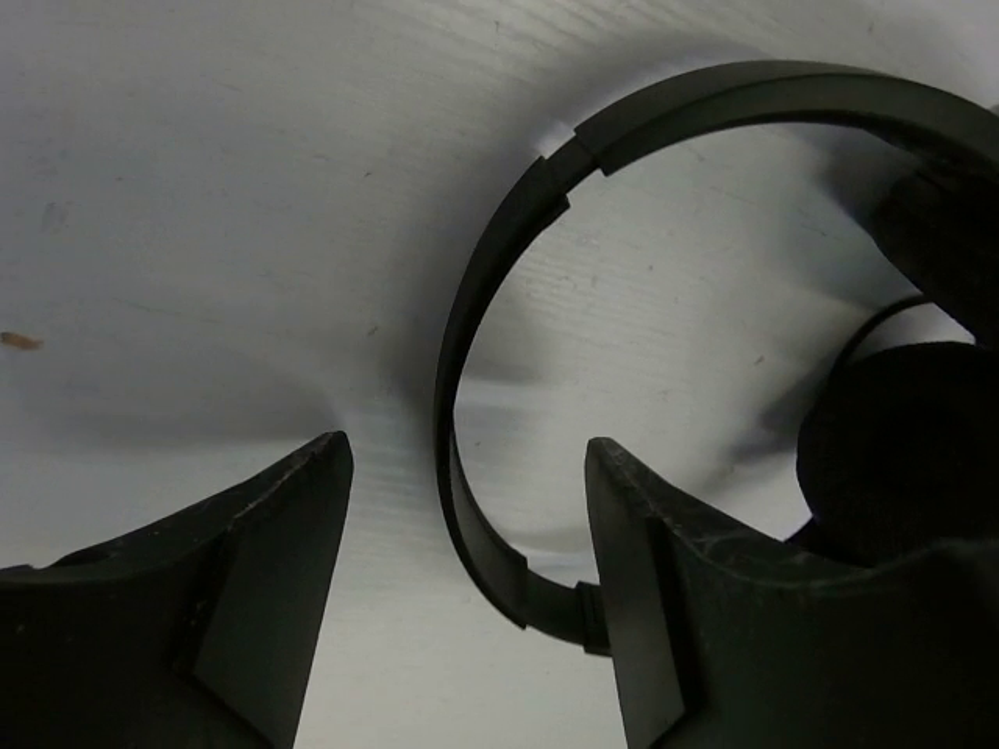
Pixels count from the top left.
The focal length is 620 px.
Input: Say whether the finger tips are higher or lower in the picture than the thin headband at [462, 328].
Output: lower
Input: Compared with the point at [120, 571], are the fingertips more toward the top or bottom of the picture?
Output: top
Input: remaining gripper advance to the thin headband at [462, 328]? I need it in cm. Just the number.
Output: 0.7
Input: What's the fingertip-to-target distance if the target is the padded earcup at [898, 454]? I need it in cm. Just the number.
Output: 11.8
